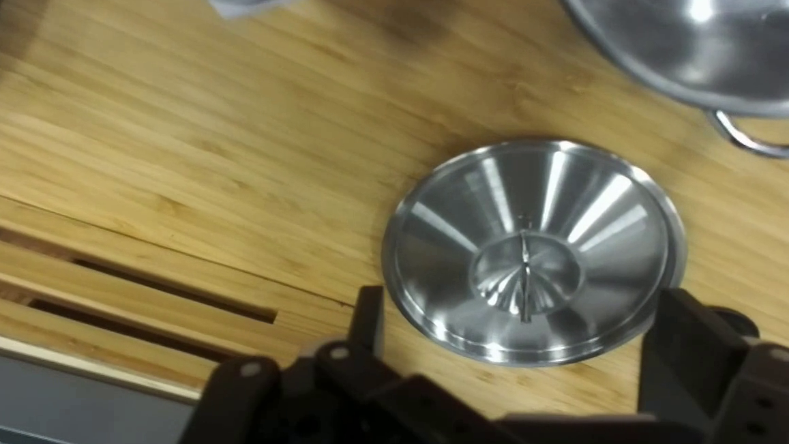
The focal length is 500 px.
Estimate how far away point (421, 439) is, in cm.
8.2
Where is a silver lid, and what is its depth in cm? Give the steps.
Pixel: (601, 269)
Opposite edges: (381, 253), (685, 253)
Apparent size = 685 − 381 = 304 px
Real size ≈ 12.2 cm
Distance from the camera = focal length × real size ÷ apparent size = 500 × 12.2 ÷ 304 = 20.1 cm
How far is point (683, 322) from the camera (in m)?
0.143
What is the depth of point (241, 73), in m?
0.178
